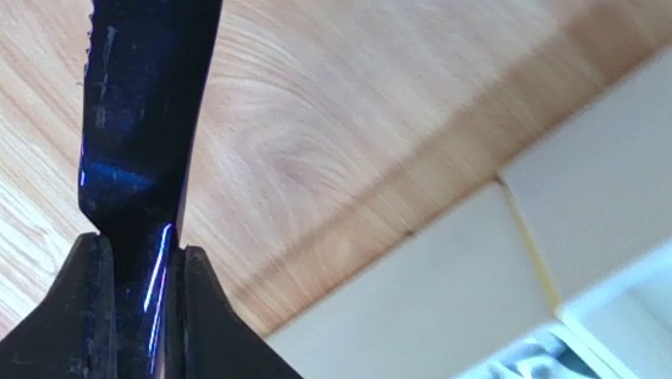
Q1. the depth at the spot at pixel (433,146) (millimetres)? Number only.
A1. 253

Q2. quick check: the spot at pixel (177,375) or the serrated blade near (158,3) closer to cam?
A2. spot at pixel (177,375)

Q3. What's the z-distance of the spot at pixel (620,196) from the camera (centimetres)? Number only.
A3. 21.4

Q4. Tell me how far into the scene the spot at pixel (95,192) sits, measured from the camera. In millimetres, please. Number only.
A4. 130

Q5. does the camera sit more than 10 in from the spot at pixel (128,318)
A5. nope

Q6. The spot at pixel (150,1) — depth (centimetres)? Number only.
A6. 11.3

